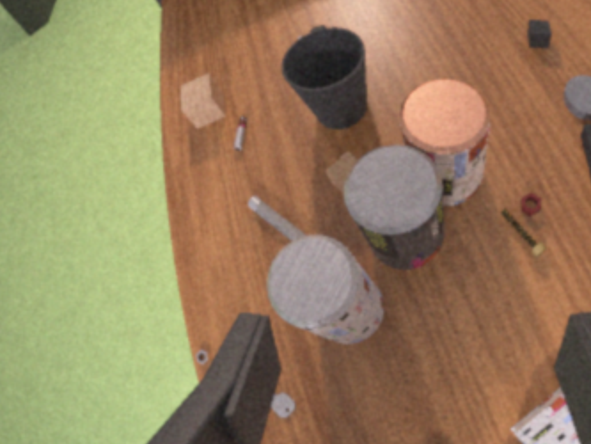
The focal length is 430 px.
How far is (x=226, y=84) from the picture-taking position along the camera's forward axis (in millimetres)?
562

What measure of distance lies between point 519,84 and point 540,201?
0.504 ft

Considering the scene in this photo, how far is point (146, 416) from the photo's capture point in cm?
123.8

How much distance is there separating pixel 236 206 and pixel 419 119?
0.24m

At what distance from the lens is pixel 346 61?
1.478 feet

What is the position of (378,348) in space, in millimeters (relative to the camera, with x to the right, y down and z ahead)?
(72, 116, 374)

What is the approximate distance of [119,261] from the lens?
1483 mm

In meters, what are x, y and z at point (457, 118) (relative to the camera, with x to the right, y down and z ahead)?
(0.124, -0.081, 0.309)

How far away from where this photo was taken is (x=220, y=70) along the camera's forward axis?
0.58 m

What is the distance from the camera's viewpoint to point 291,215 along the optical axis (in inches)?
17.84

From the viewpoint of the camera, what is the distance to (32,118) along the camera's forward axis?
2.10m

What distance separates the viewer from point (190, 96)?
515mm
